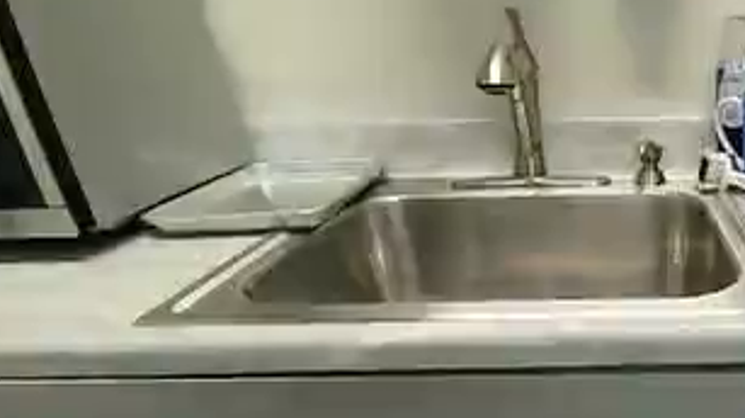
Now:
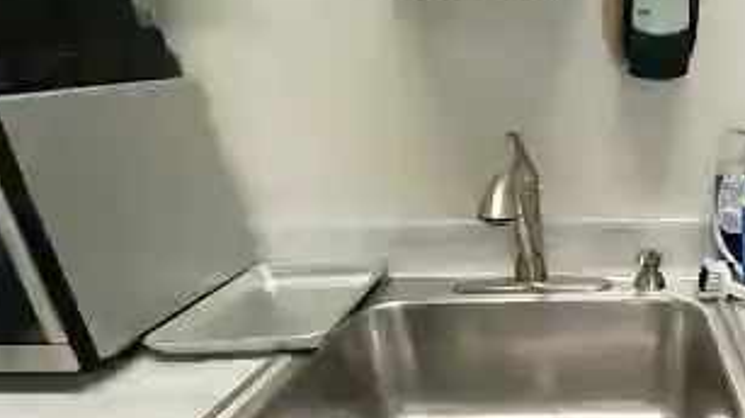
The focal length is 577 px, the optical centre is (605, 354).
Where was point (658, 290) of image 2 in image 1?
[659, 185]
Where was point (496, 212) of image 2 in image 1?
[494, 79]
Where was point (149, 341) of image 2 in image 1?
[146, 217]
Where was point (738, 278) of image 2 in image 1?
[740, 168]
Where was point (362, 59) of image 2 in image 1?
out of view
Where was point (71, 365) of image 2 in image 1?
[70, 231]
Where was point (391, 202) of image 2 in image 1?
[388, 100]
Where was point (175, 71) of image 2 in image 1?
out of view
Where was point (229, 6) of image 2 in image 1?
out of view
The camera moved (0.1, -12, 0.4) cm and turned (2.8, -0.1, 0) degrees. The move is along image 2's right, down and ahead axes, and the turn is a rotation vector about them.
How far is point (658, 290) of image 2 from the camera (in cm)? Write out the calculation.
Same point in image 1: (659, 185)
Lens distortion: small
With the camera's turn undone = (659, 185) rotated by (-2.8, 0.1, 0) degrees = (659, 215)
Shift in y = 215 - 290 = -75 px
Pixels from centre = 215 - 354 = -139 px
Depth = (focal length × move down - pixels from centre × move ahead) / shift = (577 × (-12) - (-139) × 0.4) / (-75) = (-6924 - (-55.6)) / (-75) = -6868.4 / (-75) = 91.6 cm
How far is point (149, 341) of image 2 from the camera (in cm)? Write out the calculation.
Same point in image 1: (146, 217)
Lens distortion: small
With the camera's turn undone = (146, 217) rotated by (-2.8, 0.1, 0) degrees = (152, 247)
Shift in y = 247 - 341 = -94 px
Pixels from centre = 247 - 354 = -107 px
Depth = (focal length × move down - pixels from centre × move ahead) / shift = (577 × (-12) - (-107) × 0.4) / (-94) = (-6924 - (-42.8)) / (-94) = -6881.2 / (-94) = 73.2 cm
